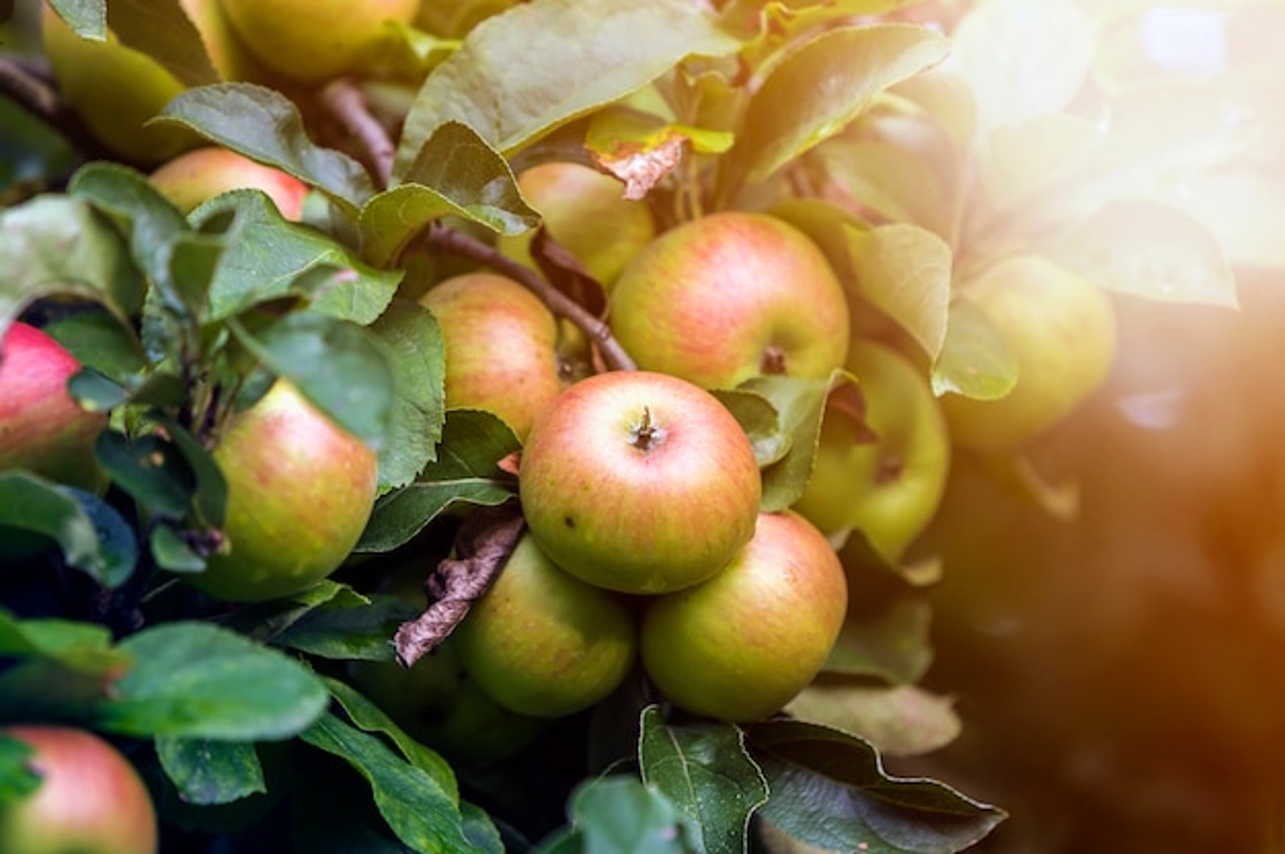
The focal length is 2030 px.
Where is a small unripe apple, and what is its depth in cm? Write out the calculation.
Pixel: (731, 302)
Endpoints: (612, 298), (846, 308)
Span in pixels = √((846 - 612)² + (308 - 298)²) = 234 px
Real span ≈ 7.7 cm
Distance = focal length · real span / span in pixels = 2030 · 7.7 / 234 = 66.8 cm
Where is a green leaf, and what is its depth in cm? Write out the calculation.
Pixel: (210, 688)
Endpoints: (118, 680), (325, 694)
Span in pixels = √((325 - 118)² + (694 - 680)²) = 207 px
Real span ≈ 4.9 cm
Distance = focal length · real span / span in pixels = 2030 · 4.9 / 207 = 48.1 cm
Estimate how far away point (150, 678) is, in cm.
48.2
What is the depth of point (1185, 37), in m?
0.818
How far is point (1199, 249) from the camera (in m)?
0.719
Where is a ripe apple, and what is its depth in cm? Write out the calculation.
Pixel: (639, 483)
Endpoints: (522, 456), (756, 510)
Span in pixels = √((756 - 522)² + (510 - 456)²) = 240 px
Real span ≈ 6.9 cm
Distance = focal length · real span / span in pixels = 2030 · 6.9 / 240 = 58.4 cm
